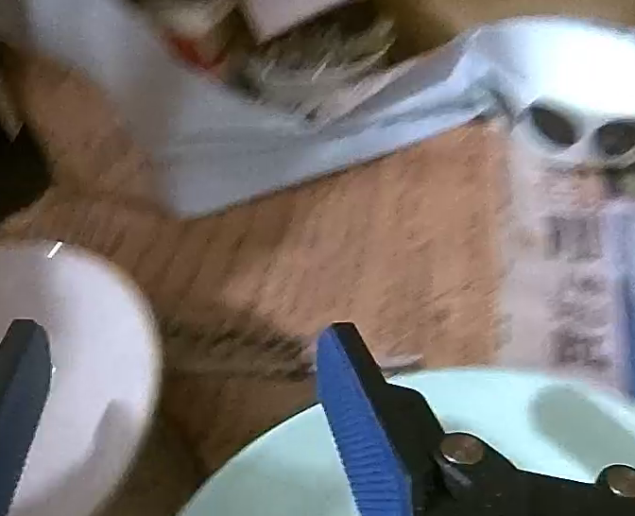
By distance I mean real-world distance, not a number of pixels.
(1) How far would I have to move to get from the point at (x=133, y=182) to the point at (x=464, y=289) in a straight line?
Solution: about 18.3 centimetres
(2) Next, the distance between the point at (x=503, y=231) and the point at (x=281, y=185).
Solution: about 12.3 centimetres
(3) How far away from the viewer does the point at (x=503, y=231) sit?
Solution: about 28.5 centimetres
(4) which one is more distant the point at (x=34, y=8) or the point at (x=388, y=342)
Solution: the point at (x=34, y=8)
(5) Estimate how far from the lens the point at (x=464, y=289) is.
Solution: about 26.0 centimetres
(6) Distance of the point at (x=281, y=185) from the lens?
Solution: about 32.0 centimetres
